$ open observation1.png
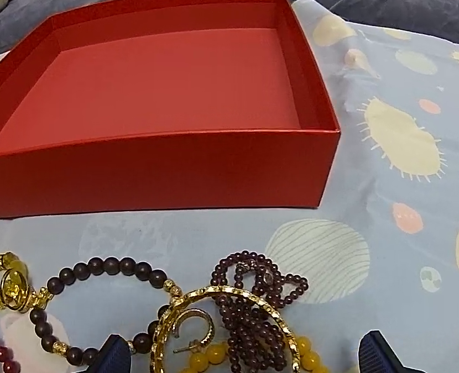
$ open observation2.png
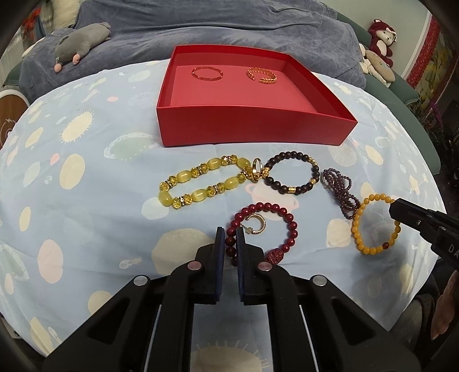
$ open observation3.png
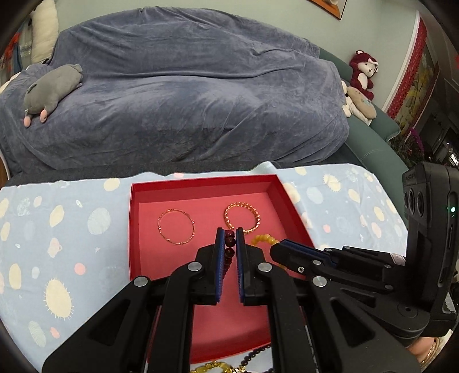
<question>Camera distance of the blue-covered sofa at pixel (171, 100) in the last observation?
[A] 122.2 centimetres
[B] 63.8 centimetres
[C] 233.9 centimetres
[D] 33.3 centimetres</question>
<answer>[B] 63.8 centimetres</answer>
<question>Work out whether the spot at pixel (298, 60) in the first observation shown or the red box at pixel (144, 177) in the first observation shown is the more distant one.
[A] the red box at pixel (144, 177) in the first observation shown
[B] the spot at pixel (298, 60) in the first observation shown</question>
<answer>[B] the spot at pixel (298, 60) in the first observation shown</answer>
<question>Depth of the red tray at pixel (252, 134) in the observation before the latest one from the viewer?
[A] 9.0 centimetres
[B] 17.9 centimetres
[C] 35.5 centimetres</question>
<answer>[B] 17.9 centimetres</answer>
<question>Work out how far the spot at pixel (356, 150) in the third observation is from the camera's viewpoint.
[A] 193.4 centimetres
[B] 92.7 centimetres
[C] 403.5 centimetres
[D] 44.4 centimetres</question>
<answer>[B] 92.7 centimetres</answer>
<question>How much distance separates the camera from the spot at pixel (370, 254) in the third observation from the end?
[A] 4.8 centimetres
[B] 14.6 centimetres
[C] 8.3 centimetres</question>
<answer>[B] 14.6 centimetres</answer>
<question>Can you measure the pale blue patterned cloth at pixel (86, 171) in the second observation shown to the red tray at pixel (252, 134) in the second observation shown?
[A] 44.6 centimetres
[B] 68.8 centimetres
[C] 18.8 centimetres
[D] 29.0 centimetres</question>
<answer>[C] 18.8 centimetres</answer>
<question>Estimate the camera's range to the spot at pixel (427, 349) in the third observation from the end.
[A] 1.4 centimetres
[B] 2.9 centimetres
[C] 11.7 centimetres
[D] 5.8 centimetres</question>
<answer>[C] 11.7 centimetres</answer>
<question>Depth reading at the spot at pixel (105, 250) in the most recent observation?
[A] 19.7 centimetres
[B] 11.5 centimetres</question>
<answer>[A] 19.7 centimetres</answer>
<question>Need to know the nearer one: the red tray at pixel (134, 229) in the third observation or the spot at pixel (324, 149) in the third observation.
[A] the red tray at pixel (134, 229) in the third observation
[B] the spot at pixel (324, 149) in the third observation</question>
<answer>[A] the red tray at pixel (134, 229) in the third observation</answer>
